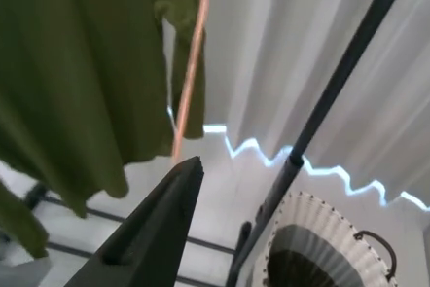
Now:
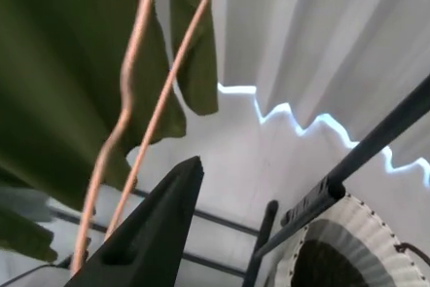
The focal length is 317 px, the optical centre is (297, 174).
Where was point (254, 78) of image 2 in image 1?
[224, 117]
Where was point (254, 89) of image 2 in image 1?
[224, 127]
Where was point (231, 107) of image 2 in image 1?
[205, 144]
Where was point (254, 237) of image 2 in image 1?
[230, 255]
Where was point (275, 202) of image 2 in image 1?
[248, 223]
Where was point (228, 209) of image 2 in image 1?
[204, 232]
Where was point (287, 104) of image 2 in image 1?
[254, 139]
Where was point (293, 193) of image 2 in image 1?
hidden
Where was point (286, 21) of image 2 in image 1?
[251, 66]
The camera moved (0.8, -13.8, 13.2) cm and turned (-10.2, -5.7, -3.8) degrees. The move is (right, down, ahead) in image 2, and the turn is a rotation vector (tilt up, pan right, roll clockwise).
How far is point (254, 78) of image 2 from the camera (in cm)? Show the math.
Same point in image 1: (224, 117)
Lens distortion: small
Without the rotation = (224, 117) rotated by (10.2, 5.7, 3.8) degrees = (260, 54)
Disparity in y = 54 - 78 = -24 px
Pixels from centre = 54 - 174 = -120 px
Depth = (focal length * move down - pixels from centre * move ahead) / disparity = (317 * (-13.8) - (-120) * 13.2) / (-24) = (-4374.6 - (-1584)) / (-24) = -2790.6 / (-24) = 116.3 cm
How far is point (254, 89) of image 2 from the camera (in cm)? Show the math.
Same point in image 1: (224, 127)
Lens distortion: small
Without the rotation = (224, 127) rotated by (10.2, 5.7, 3.8) degrees = (259, 65)
Disparity in y = 65 - 89 = -24 px
Pixels from centre = 65 - 174 = -109 px
Depth = (focal length * move down - pixels from centre * move ahead) / disparity = (317 * (-13.8) - (-109) * 13.2) / (-24) = (-4374.6 - (-1438.8)) / (-24) = -2935.8 / (-24) = 122.3 cm
